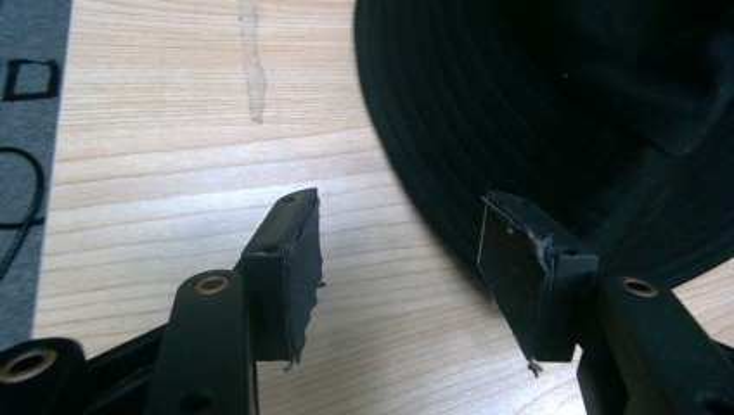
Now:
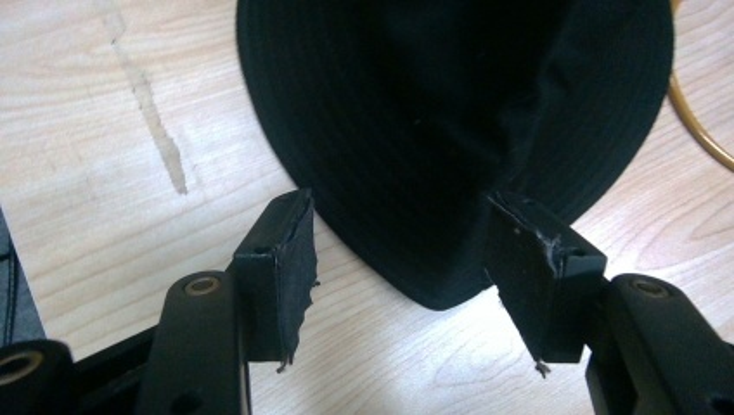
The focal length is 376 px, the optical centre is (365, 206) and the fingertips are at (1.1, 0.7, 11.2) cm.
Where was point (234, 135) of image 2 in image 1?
[330, 83]
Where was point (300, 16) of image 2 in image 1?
out of view
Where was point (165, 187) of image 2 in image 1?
[239, 111]
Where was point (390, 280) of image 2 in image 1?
[475, 272]
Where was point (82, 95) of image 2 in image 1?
[189, 10]
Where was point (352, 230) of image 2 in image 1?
[440, 205]
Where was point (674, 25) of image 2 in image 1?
out of view
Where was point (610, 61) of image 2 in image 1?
out of view
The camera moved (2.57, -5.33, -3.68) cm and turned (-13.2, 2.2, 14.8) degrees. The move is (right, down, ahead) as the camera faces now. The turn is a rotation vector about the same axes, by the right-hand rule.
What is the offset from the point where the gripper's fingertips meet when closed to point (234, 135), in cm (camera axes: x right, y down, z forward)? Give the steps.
Match in image 1: (330, 83)
Lens distortion: small
Without the rotation = (330, 83) rotated by (13.2, -2.2, -14.8) degrees = (265, -6)
Parallax in y = -6 − 135 = -141 px
Pixels from centre = -6 − 206 = -212 px
Depth = (focal length × move down − pixels from centre × move ahead) ÷ parallax = (376 × (-5.33) − (-212) × (-3.68)) ÷ (-141) = (-2004.08 − 780.16) ÷ (-141) = -2784.24 ÷ (-141) = 19.7 cm
Right of the camera = (x − centre x) × depth ÷ focal length = (234 − 365) × 19.7 ÷ 376 = -6.9 cm
Down from the camera = (y − centre y) × depth ÷ focal length = (135 − 206) × 19.7 ÷ 376 = -3.7 cm
Offset = (right, down, depth) − fingertips = (-6.9, -3.7, 19.7) − (1.1, 0.7, 11.2) = (-8.0, -4.4, 8.5) cm
Would closing now pinch that exact spot? no
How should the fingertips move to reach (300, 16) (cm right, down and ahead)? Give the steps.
Match in image 1: out of view, so can't triangulate
Depth by eye ≈ 20.2 cm
Right of the camera = (x − centre x) × depth ÷ focal length = (300 − 365) × 20.2 ÷ 376 = -3.5 cm
Down from the camera = (y − centre y) × depth ÷ focal length = (16 − 206) × 20.2 ÷ 376 = -10.2 cm
Offset = (right, down, depth) − fingertips = (-3.5, -10.2, 20.2) − (1.1, 0.7, 11.2) = (-4.6, -10.9, 9.0) cm
Would closing now pinch that exact spot? no
